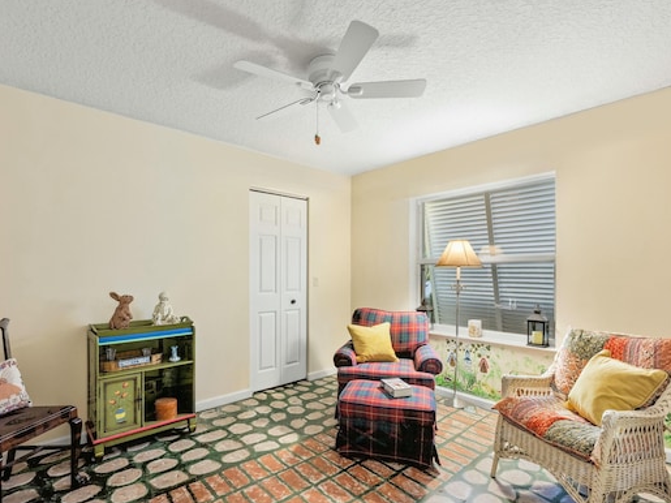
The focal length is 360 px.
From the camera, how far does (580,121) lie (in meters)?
3.00

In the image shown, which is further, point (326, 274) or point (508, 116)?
point (326, 274)

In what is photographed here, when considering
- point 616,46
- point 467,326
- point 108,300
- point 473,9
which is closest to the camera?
point 473,9

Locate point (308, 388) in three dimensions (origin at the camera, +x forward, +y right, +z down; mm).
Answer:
(3904, -309, 1484)

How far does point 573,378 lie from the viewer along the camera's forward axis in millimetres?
2399

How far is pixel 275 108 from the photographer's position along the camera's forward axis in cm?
277

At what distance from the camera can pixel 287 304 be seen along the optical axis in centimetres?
406

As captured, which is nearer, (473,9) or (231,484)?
(473,9)

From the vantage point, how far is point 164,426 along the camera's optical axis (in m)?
2.67

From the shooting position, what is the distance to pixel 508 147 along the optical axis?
3394 mm

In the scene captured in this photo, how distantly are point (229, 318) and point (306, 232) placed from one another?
4.47 feet

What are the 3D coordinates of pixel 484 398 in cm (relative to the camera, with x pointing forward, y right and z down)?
(352, 138, 138)

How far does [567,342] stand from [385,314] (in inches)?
59.8

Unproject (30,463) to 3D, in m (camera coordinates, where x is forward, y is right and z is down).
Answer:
(2.25, -2.01, 1.40)

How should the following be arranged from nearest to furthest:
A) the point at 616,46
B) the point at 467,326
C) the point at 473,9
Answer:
the point at 473,9 → the point at 616,46 → the point at 467,326

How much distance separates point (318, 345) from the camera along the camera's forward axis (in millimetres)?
4352

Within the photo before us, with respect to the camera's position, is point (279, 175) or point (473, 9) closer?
point (473, 9)

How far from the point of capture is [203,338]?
3.29 metres

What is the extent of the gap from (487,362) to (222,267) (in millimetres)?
2661

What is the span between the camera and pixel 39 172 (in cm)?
244

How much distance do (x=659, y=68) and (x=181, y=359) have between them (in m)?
3.86

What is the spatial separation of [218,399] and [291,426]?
2.75ft

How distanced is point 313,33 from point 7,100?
2.16 metres
